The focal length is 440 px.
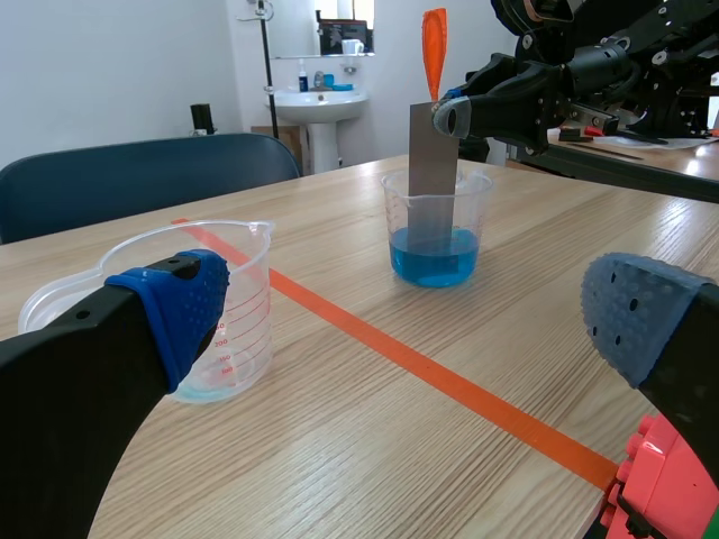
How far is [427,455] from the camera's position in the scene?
8.70 inches

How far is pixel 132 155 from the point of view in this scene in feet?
2.07

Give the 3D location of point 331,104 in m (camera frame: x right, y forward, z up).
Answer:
(-0.161, 2.252, 0.883)

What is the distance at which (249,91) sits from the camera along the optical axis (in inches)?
90.70

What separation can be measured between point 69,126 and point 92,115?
10.5cm

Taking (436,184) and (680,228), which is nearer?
(436,184)

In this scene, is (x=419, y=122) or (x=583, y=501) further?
(x=419, y=122)

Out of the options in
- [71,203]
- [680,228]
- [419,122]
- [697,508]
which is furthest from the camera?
[71,203]

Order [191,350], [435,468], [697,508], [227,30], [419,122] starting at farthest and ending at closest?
1. [227,30]
2. [419,122]
3. [435,468]
4. [697,508]
5. [191,350]

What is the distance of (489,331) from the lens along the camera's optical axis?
323mm

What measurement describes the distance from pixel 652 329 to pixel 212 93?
2470 mm

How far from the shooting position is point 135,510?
0.20 meters

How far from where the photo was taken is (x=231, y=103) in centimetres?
232.2

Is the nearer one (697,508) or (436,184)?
(697,508)

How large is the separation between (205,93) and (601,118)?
7.326 feet

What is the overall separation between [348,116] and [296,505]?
2402mm

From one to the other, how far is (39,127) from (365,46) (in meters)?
1.66

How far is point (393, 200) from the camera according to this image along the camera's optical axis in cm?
36.9

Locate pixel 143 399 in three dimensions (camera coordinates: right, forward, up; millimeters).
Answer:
(-43, 87, -24)

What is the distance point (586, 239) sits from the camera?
1.573 feet

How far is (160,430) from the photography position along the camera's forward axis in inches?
9.53

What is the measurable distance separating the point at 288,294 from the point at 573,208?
1.338ft

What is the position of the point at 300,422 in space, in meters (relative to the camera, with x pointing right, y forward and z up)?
(-0.035, 0.242, -0.080)
